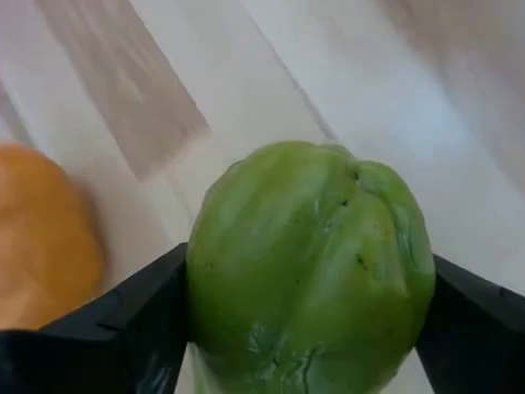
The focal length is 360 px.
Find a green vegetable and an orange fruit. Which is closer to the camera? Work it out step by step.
Green vegetable: at (312, 269), depth ≈ 7.8 cm
Orange fruit: at (18, 266), depth ≈ 13.9 cm
Compare the depths: 7.8 < 13.9
Answer: green vegetable
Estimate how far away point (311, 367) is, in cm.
7.8
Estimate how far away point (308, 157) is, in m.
0.08
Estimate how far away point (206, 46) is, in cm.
16.8
